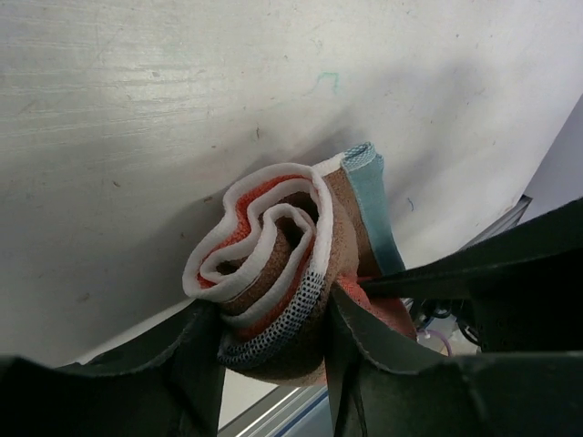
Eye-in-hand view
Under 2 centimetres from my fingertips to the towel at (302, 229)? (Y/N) N
